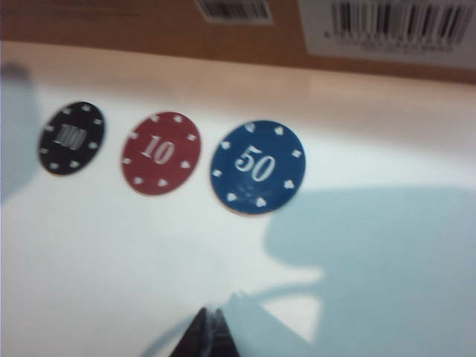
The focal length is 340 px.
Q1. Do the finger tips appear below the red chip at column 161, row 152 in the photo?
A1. Yes.

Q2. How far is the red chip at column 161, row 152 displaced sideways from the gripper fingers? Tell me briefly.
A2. I'd say 2.8 centimeters left.

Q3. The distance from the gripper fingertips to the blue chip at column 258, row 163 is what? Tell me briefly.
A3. 5.7 centimeters from the fingertips.

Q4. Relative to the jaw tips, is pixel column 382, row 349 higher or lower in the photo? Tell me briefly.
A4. In the photo, pixel column 382, row 349 appears lower than the jaw tips.

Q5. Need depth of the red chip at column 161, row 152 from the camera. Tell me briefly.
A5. Roughly 14.7 centimeters from the viewpoint.

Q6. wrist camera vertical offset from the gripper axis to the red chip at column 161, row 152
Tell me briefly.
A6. Move 1.4 centimeters up.

